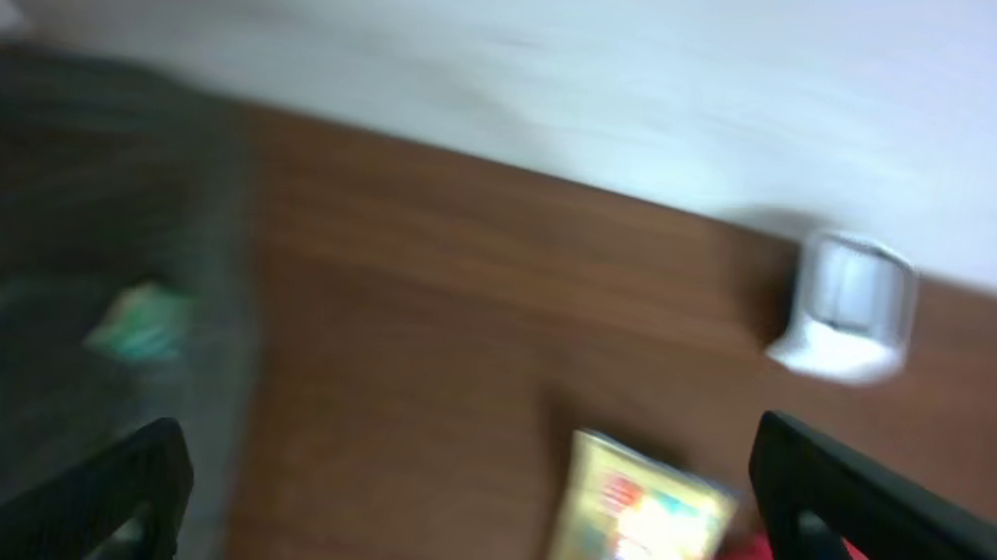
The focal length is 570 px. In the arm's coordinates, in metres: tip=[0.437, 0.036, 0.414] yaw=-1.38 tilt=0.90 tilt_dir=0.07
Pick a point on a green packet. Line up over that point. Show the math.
Green packet: at (643, 513)
Going straight down, the gripper lands at: (396, 494)
Gap right in the image: about 0.194 m
Gap up in the image: about -0.012 m
Image right, in the arm's axes = (cos(yaw), sin(yaw)) = (cos(-1.38), sin(-1.38)) = (0.190, -0.982)
Image up, in the arm's axes = (-sin(yaw), cos(yaw)) = (0.982, 0.190)
Move = gap right * image right + gap up * image up = 0.194 * (0.190, -0.982) + (-0.012) * (0.982, 0.190) = (0.025, -0.193) m
Target = tip + move = (0.437, 0.036) + (0.025, -0.193) = (0.462, -0.157) m
Length of the move = sqrt(0.025^2 + (-0.193)^2) = 0.195 m
Lined up before the move (within 0.02 m)? 0.195 >= 0.02, so no
